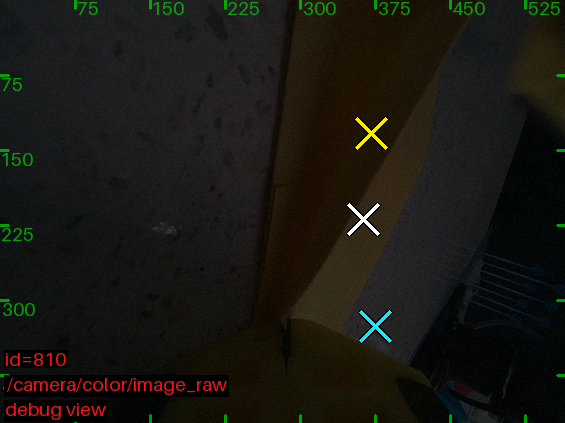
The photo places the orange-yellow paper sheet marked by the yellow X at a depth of 3.6 in.
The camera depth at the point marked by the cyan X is 7.2 in.
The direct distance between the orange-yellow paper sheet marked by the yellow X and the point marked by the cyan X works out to 4.9 in.
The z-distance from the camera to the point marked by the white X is 4.7 in.
